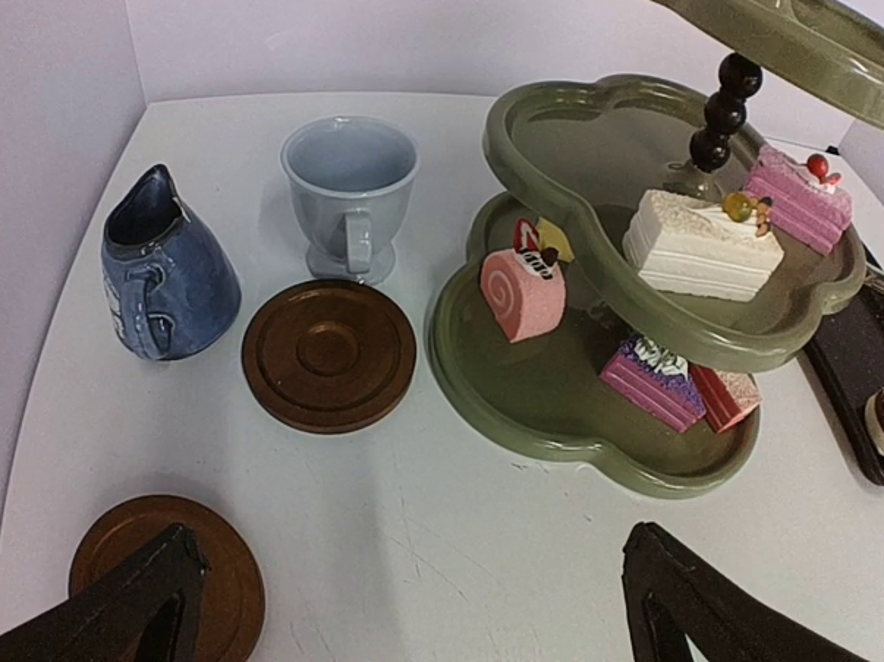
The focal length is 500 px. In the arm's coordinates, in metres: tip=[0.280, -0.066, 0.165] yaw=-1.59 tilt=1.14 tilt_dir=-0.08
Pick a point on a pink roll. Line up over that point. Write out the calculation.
Pink roll: pixel (524, 289)
Where the gripper would land: (377, 611)
Error right in the picture ≈ 0.082 m
Error up in the picture ≈ 0.185 m
Picture right, in the arm's axes = (cos(yaw), sin(yaw)) = (cos(-1.59), sin(-1.59)) = (-0.019, -1.000)
Picture up, in the arm's axes = (-sin(yaw), cos(yaw)) = (1.000, -0.019)
Move = error right * picture right + error up * picture up = 0.082 * (-0.019, -1.000) + 0.185 * (1.000, -0.019) = (0.183, -0.086) m
New position = tip + move = (0.280, -0.066) + (0.183, -0.086) = (0.463, -0.152) m
Distance to move = sqrt(0.183^2 + (-0.086)^2) = 0.202 m
Lined up to begin with (within 0.02 m)? 0.202 >= 0.02, so no
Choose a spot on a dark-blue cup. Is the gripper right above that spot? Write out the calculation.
Dark-blue cup: pixel (172, 284)
Where the gripper would land: (377, 611)
Error right in the picture ≈ -0.128 m
Error up in the picture ≈ 0.157 m
Picture right, in the arm's axes = (cos(yaw), sin(yaw)) = (cos(-1.59), sin(-1.59)) = (-0.019, -1.000)
Picture up, in the arm's axes = (-sin(yaw), cos(yaw)) = (1.000, -0.019)
Move = error right * picture right + error up * picture up = -0.128 * (-0.019, -1.000) + 0.157 * (1.000, -0.019) = (0.159, 0.125) m
New position = tip + move = (0.280, -0.066) + (0.159, 0.125) = (0.439, 0.059) m
Distance to move = sqrt(0.159^2 + 0.125^2) = 0.202 m
Lined up (within 0.02 m)? 0.202 >= 0.02, so no
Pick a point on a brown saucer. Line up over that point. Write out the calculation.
Brown saucer: pixel (329, 347)
Where the gripper would land: (377, 611)
Error right in the picture ≈ -0.036 m
Error up in the picture ≈ 0.156 m
Picture right, in the arm's axes = (cos(yaw), sin(yaw)) = (cos(-1.59), sin(-1.59)) = (-0.019, -1.000)
Picture up, in the arm's axes = (-sin(yaw), cos(yaw)) = (1.000, -0.019)
Move = error right * picture right + error up * picture up = -0.036 * (-0.019, -1.000) + 0.156 * (1.000, -0.019) = (0.157, 0.033) m
New position = tip + move = (0.280, -0.066) + (0.157, 0.033) = (0.437, -0.033) m
Distance to move = sqrt(0.157^2 + 0.033^2) = 0.160 m
Lined up to begin with (within 0.02 m)? 0.160 >= 0.02, so no
